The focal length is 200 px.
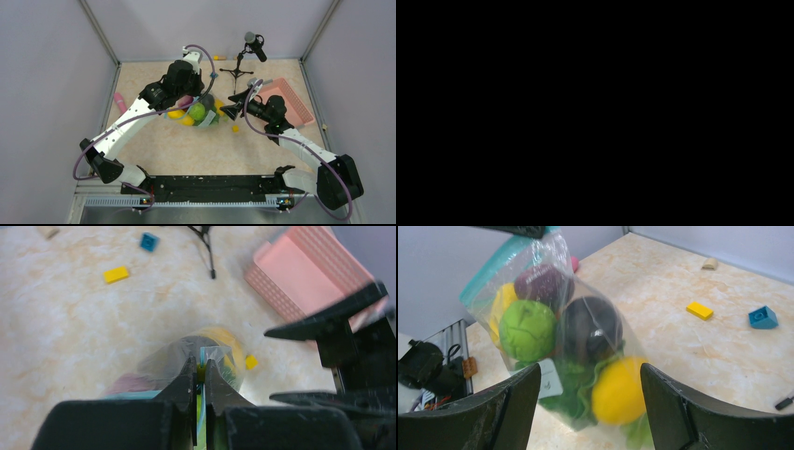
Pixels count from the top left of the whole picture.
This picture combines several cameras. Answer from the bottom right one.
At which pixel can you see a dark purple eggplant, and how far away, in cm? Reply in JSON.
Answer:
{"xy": [591, 328], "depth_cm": 18.9}

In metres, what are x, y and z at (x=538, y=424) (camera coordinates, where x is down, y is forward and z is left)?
(0.161, 0.381, 0.109)

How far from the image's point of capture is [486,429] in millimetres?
72

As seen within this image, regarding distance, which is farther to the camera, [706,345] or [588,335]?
[706,345]

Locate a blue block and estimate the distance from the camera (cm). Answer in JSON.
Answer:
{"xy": [762, 317], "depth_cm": 36.7}

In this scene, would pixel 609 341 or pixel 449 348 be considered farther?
pixel 449 348

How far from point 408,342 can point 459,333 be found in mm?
286

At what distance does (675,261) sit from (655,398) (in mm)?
574

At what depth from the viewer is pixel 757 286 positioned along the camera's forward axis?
1.455 ft

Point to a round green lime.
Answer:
[526,331]

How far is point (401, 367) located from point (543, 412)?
282mm

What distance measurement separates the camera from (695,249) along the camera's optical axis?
0.607 m

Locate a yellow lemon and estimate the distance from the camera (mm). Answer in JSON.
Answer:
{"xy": [617, 391], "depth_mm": 194}

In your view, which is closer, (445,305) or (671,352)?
(671,352)

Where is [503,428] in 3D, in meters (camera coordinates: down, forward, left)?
(0.038, 0.086, 0.040)

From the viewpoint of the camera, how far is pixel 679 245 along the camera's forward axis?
654mm

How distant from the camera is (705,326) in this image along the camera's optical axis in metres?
0.415

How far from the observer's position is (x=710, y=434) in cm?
6.1

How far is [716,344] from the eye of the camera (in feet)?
1.252

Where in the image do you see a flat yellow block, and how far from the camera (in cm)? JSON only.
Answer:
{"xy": [699, 310], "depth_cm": 43.0}

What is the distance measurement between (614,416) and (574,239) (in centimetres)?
72.7

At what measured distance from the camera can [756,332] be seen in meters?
0.375
